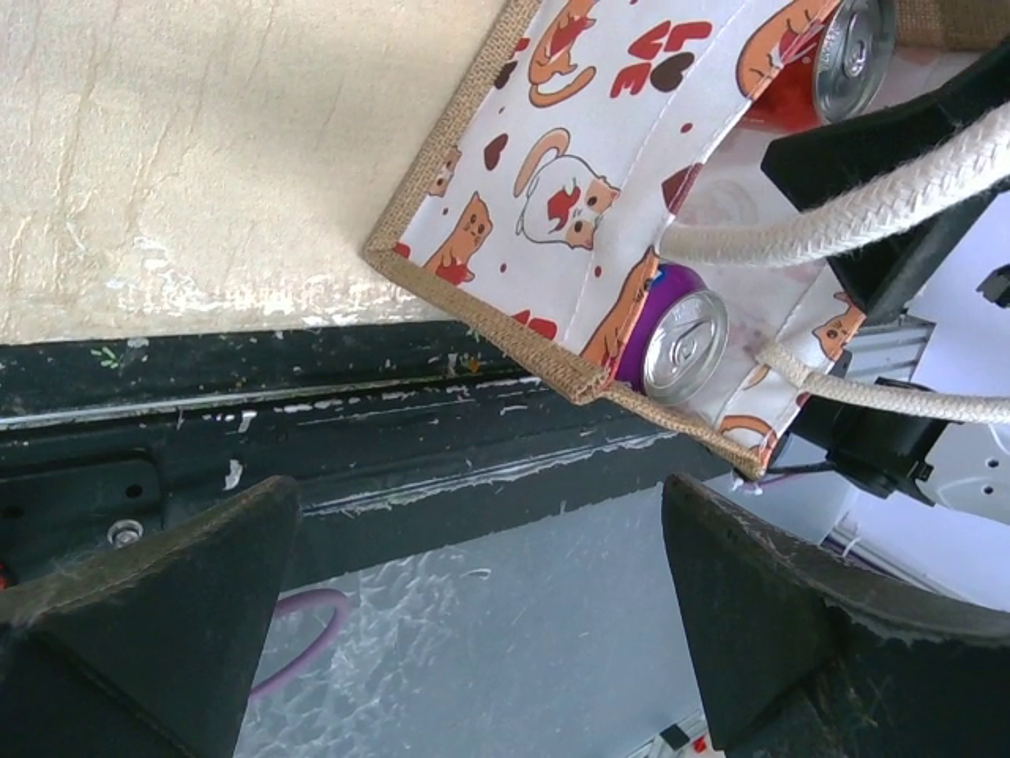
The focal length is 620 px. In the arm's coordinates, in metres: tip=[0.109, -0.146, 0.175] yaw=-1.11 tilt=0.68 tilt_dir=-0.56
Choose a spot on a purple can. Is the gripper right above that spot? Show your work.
Purple can: pixel (674, 346)
Going straight down, the gripper lands at: (274, 293)
Gap right in the picture ~ 0.129 m
Gap up in the picture ~ -0.016 m
Picture right, in the arm's axes = (cos(yaw), sin(yaw)) = (cos(-1.11), sin(-1.11)) = (0.445, -0.896)
Picture up, in the arm's axes = (-sin(yaw), cos(yaw)) = (0.896, 0.445)
Move = gap right * picture right + gap up * picture up = 0.129 * (0.445, -0.896) + (-0.016) * (0.896, 0.445) = (0.043, -0.123) m
New position = tip + move = (0.109, -0.146) + (0.043, -0.123) = (0.152, -0.269) m
Length of the move = sqrt(0.043**2 + (-0.123)**2) = 0.130 m
Lined up (within 0.02 m)? 0.130 >= 0.02, so no
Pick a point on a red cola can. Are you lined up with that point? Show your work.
Red cola can: pixel (837, 63)
Going straight down, the gripper lands at: (274, 293)
Gap right in the picture ~ 0.200 m
Gap up in the picture ~ 0.090 m
Picture right, in the arm's axes = (cos(yaw), sin(yaw)) = (cos(-1.11), sin(-1.11)) = (0.445, -0.896)
Picture up, in the arm's axes = (-sin(yaw), cos(yaw)) = (0.896, 0.445)
Move = gap right * picture right + gap up * picture up = 0.200 * (0.445, -0.896) + 0.090 * (0.896, 0.445) = (0.170, -0.139) m
New position = tip + move = (0.109, -0.146) + (0.170, -0.139) = (0.279, -0.285) m
Length of the move = sqrt(0.170**2 + (-0.139)**2) = 0.220 m
Lined up (within 0.02 m)? 0.220 >= 0.02, so no
